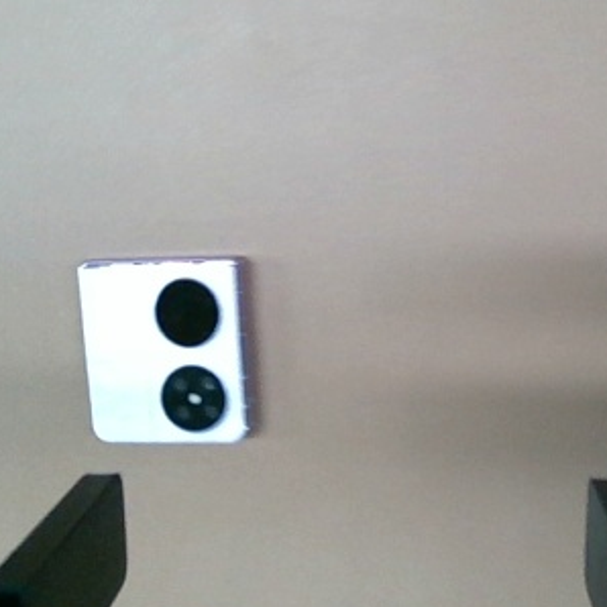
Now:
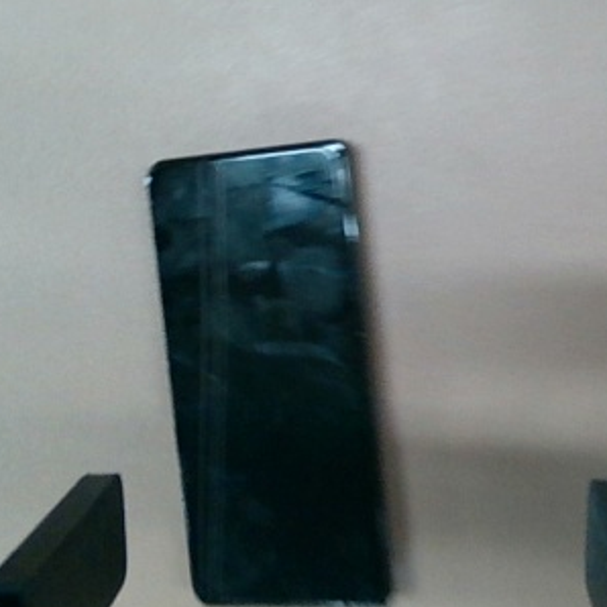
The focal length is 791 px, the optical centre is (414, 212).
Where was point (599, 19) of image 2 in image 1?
[315, 87]
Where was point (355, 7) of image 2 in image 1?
[142, 74]
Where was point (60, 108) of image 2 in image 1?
out of view
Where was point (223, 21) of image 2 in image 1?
[44, 83]
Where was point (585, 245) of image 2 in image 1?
[309, 249]
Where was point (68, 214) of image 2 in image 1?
out of view
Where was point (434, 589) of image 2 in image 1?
[212, 499]
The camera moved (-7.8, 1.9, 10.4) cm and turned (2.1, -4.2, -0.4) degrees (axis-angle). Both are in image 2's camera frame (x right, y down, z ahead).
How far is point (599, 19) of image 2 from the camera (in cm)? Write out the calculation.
In image 1: (315, 87)
Lens distortion: small
Corrected for the turn = (315, 87) rotated by (-2.1, 4.2, 0.4) degrees = (375, 117)
Shift in x = 375 - 599 = -224 px
Pixels from centre = 375 - 414 = -39 px
Depth = (focal length × move right - pixels from centre × move ahead) / shift = (791 × (-7.8) - (-39) × 10.4) / (-224) = (-6169.8 - (-405.6)) / (-224) = -5764.2 / (-224) = 25.7 cm
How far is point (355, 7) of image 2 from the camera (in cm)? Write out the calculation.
In image 1: (142, 74)
Lens distortion: small
Corrected for the turn = (142, 74) rotated by (-2.1, 4.2, 0.4) degrees = (208, 105)
Shift in x = 208 - 355 = -147 px
Pixels from centre = 208 - 414 = -206 px
Depth = (focal length × move right - pixels from centre × move ahead) / shift = (791 × (-7.8) - (-206) × 10.4) / (-147) = (-6169.8 - (-2142.4)) / (-147) = -4027.4 / (-147) = 27.4 cm
